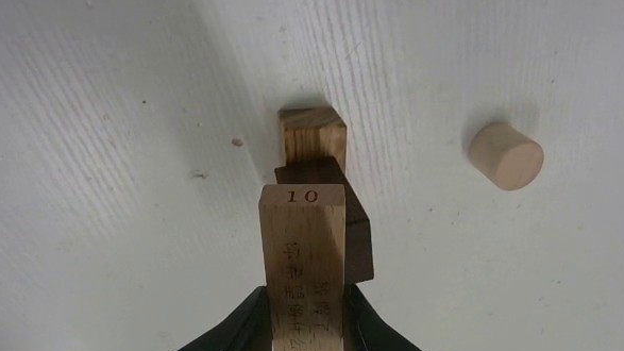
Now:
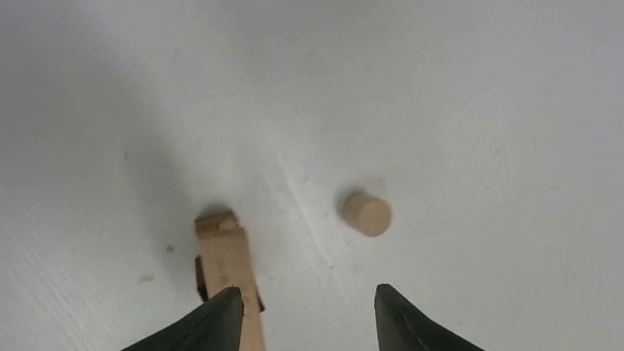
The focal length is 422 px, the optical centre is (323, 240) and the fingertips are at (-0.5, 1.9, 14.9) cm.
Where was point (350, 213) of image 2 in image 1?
[484, 151]
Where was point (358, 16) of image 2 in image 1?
out of view
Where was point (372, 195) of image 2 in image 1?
[517, 130]
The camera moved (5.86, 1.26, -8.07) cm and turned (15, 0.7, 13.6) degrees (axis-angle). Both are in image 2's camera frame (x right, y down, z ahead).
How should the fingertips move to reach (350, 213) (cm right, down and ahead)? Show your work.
In image 1: (484, 151)
Lens distortion: small
Without the rotation = (484, 151) rotated by (-15, -0.7, -13.6) degrees = (462, 229)
Parallax in x = 462 - 350 = 112 px
Pixels from centre = 462 - 323 = 139 px
Depth = (focal length * move right - pixels from centre * move ahead) / parallax = (422 * 5.86 - 139 * (-8.07)) / 112 = (2472.92 - (-1121.73)) / 112 = 3594.65 / 112 = 32.1 cm
Right of the camera = (x - centre x) * depth / focal length = (350 - 323) * 32.1 / 422 = 2.1 cm
Down from the camera = (y - centre y) * depth / focal length = (213 - 240) * 32.1 / 422 = -2.1 cm
From the fingertips = (right, down, depth) - fingertips = (2.1, -2.1, 32.1) - (-0.5, 1.9, 14.9) = (2.6, -4.0, 17.2) cm
Between the fingers? no
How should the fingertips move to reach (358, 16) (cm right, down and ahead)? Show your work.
In image 1: out of view, so can't triangulate
Depth by eye ~ 29.5 cm
Right of the camera ~ 2.5 cm
Down from the camera ~ -15.8 cm
From the fingertips = (right, down, depth) - fingertips = (2.5, -15.8, 29.5) - (-0.5, 1.9, 14.9) = (3.0, -17.7, 14.6) cm
Between the fingers? no
